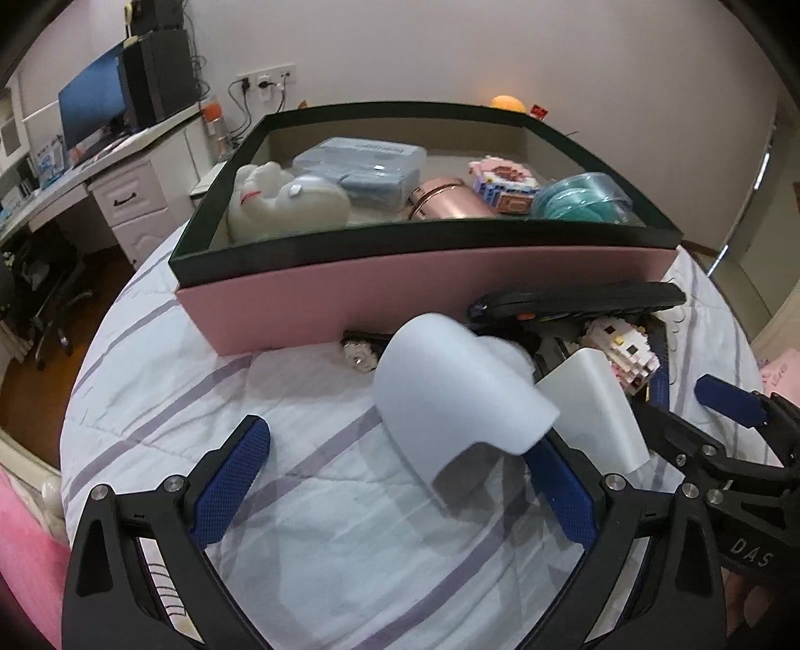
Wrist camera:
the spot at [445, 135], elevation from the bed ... 2.2 cm
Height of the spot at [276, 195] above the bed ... 4.2 cm
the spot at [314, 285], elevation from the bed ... 3.4 cm
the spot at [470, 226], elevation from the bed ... 5.5 cm
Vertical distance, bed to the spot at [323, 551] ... 0.0 cm
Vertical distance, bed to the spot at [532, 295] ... 4.0 cm
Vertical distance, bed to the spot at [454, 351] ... 4.3 cm
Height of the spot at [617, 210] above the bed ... 4.5 cm
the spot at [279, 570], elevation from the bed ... 0.0 cm
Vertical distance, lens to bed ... 11.4 cm
